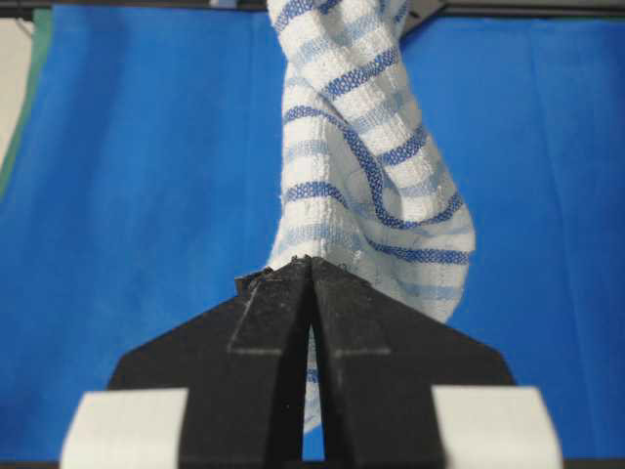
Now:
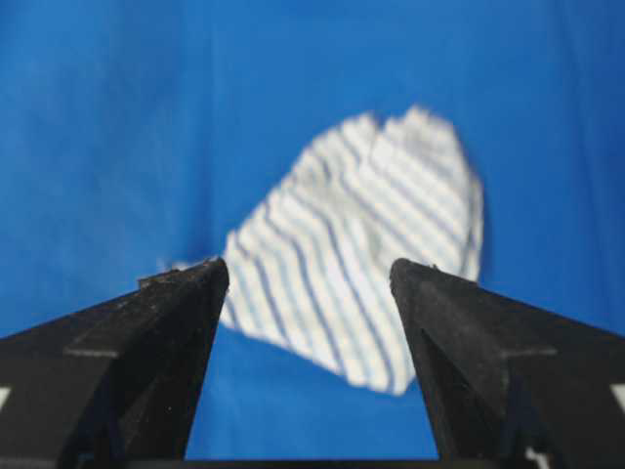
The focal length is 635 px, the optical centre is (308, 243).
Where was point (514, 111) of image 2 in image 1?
[494, 240]
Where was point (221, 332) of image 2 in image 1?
hidden
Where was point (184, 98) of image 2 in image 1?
[208, 221]
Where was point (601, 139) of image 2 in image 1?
[570, 266]
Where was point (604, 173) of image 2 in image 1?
[574, 296]
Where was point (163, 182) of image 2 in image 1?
[187, 294]
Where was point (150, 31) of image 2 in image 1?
[182, 164]
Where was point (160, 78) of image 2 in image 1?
[189, 204]
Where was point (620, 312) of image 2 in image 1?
[591, 422]
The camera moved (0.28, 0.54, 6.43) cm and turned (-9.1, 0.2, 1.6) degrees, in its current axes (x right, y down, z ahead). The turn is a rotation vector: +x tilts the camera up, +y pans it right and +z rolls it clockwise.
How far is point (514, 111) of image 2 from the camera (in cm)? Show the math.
Match in image 1: (494, 240)
Lens distortion: small
Without the rotation = (494, 240) rotated by (9.1, -0.2, -1.6) degrees = (493, 133)
Shift in y = 133 - 111 = 22 px
Pixels from centre = 133 - 243 = -110 px
Depth = (focal length * move down - pixels from centre * move ahead) / shift = (635 * 0.54 - (-110) * 6.43) / 22 = (342.9 - (-707.3)) / 22 = 1050.2 / 22 = 47.7 cm
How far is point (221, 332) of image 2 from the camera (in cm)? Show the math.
Match in image 1: hidden, so can't triangulate
Depth by eye: about 42.1 cm
